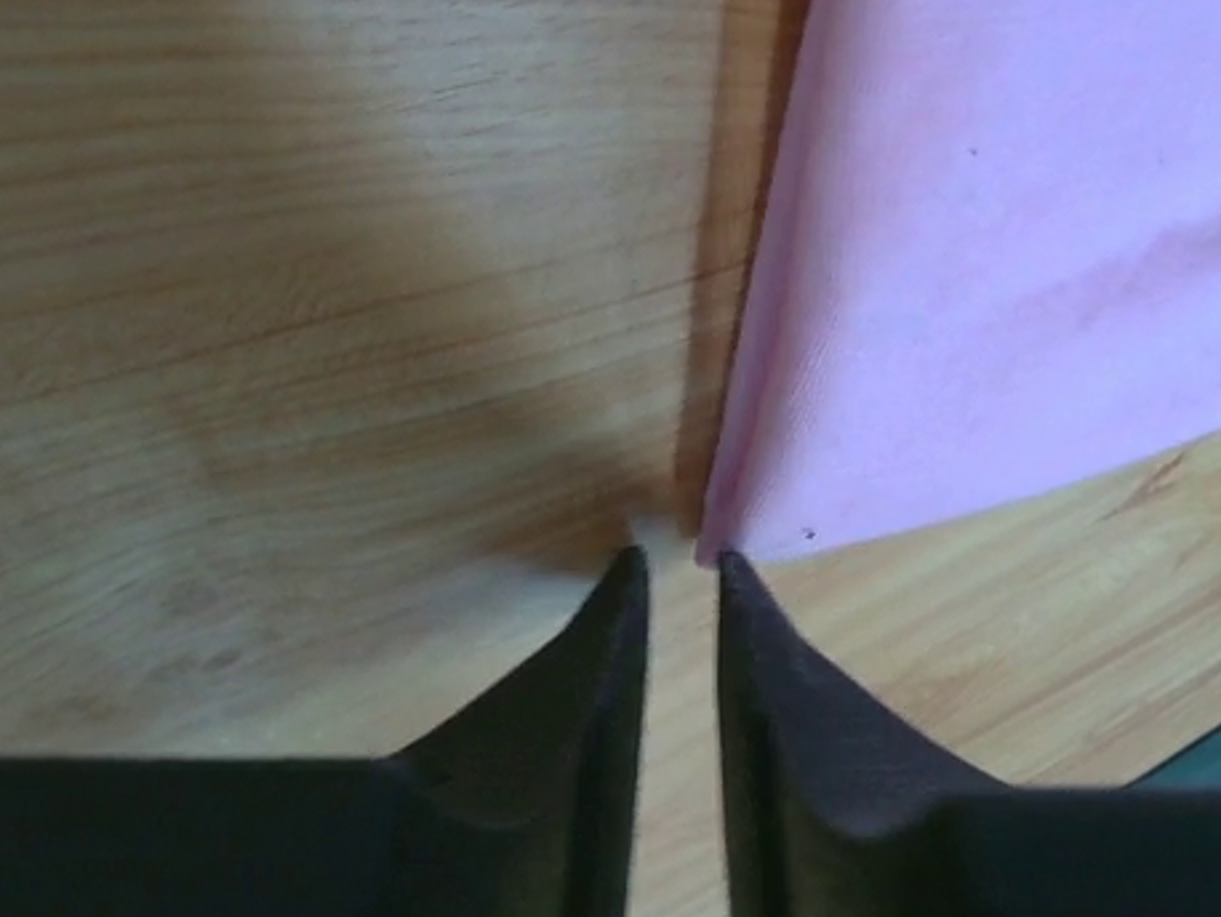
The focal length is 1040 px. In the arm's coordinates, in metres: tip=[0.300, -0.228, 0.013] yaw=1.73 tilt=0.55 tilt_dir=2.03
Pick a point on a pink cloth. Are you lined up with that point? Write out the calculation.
Pink cloth: pixel (1153, 137)
Where the gripper would land: (659, 556)
Gap right in the picture ≈ 0.073 m
Gap up in the picture ≈ 0.052 m
Picture right, in the arm's axes = (cos(yaw), sin(yaw)) = (cos(1.73), sin(1.73)) = (-0.159, 0.987)
Picture up, in the arm's axes = (-sin(yaw), cos(yaw)) = (-0.987, -0.159)
Move = gap right · picture right + gap up · picture up = 0.073 · (-0.159, 0.987) + 0.052 · (-0.987, -0.159) = (-0.063, 0.064) m
Target = tip + move = (0.300, -0.228) + (-0.063, 0.064) = (0.237, -0.164) m
Distance to move = √((-0.063)² + 0.064²) = 0.090 m
Lined up (within 0.02 m)? 0.090 ≥ 0.02, so no
